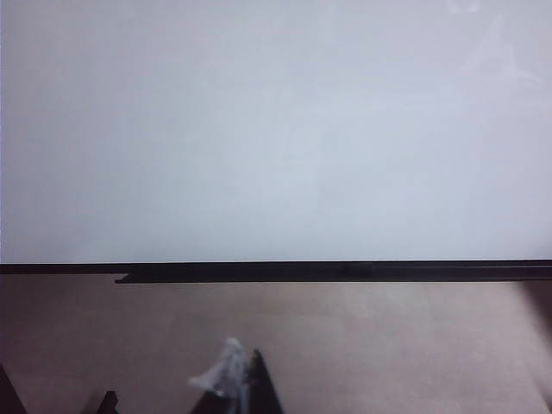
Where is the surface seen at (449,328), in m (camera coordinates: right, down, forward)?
(0.338, 0.244, 0.798)

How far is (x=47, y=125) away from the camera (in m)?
0.461

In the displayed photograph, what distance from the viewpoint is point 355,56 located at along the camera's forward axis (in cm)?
40.5

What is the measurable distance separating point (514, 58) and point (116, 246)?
1.715ft

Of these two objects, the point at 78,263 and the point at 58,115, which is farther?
the point at 78,263

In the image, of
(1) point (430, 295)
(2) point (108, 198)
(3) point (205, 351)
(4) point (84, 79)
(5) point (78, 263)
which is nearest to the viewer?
(4) point (84, 79)

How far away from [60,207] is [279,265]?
0.296 meters

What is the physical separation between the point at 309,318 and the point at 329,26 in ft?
2.034

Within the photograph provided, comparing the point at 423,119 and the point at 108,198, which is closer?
the point at 423,119

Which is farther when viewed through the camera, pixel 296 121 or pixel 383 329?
pixel 383 329

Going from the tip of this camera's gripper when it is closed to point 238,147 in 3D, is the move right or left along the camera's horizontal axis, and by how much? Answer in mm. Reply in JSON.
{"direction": "left", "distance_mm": 43}

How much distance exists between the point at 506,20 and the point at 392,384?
600 mm

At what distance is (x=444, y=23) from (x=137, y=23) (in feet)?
1.009

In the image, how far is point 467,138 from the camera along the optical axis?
1.444ft

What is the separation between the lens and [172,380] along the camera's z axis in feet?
2.367

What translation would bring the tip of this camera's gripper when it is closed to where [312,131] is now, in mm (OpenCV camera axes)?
(43, -125, 350)

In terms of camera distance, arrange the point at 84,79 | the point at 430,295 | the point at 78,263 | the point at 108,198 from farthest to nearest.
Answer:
1. the point at 430,295
2. the point at 78,263
3. the point at 108,198
4. the point at 84,79

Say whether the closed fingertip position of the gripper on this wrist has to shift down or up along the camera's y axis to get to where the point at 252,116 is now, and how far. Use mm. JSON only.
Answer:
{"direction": "up", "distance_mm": 142}

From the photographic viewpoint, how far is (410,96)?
42.2 cm

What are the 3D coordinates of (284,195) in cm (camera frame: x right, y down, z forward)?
(0.1, -1.6, 48.4)

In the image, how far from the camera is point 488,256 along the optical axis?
0.511 m

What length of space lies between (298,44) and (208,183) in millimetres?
192

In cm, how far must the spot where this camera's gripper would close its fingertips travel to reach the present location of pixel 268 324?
77.8

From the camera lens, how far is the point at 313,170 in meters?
0.467

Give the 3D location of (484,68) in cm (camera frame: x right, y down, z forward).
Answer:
(20.7, -14.4, 40.5)

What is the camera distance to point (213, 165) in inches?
18.52

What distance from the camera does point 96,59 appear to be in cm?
42.1
